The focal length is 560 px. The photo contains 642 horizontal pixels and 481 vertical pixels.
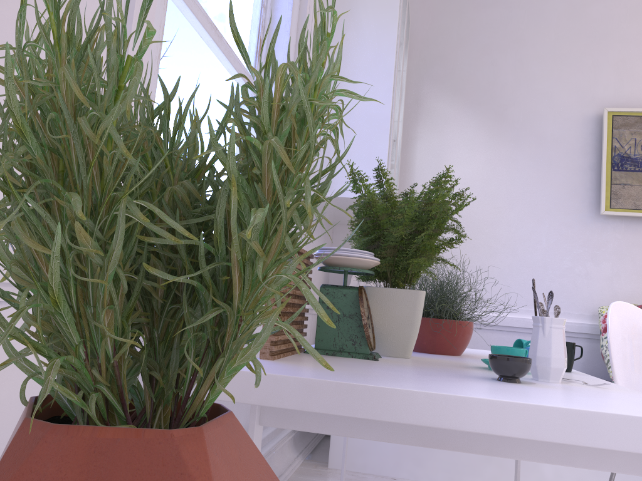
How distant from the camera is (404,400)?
2.67ft

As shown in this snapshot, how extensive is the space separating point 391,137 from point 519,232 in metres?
1.20

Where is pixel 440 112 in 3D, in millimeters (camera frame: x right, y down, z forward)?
(743, -798, 3459)

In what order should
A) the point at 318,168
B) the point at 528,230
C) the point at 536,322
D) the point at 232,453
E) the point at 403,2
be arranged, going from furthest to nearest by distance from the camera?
1. the point at 528,230
2. the point at 403,2
3. the point at 318,168
4. the point at 536,322
5. the point at 232,453

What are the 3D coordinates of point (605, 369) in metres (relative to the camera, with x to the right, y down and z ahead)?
(1.59, 0.72, 3.09)

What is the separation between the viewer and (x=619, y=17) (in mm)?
3343

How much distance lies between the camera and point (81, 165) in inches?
8.0

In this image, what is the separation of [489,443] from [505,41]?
3.13 meters

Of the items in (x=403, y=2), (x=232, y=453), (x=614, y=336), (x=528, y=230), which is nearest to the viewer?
(x=232, y=453)

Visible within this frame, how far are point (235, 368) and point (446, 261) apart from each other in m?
1.34

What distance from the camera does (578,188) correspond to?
10.7 feet

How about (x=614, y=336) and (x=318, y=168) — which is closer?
(x=614, y=336)

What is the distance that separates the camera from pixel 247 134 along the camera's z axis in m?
0.27

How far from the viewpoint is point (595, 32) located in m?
3.35

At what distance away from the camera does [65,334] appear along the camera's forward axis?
0.23 m

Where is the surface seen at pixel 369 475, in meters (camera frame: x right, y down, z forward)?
(0.22, 1.06, 2.52)

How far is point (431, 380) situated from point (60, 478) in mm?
821

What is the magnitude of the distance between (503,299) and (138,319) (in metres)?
3.21

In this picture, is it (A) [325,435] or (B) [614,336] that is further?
(A) [325,435]

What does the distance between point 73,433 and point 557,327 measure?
42.5 inches

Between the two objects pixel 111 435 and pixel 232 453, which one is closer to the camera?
pixel 111 435

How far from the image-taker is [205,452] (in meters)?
0.22

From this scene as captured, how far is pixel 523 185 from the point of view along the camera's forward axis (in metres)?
3.31
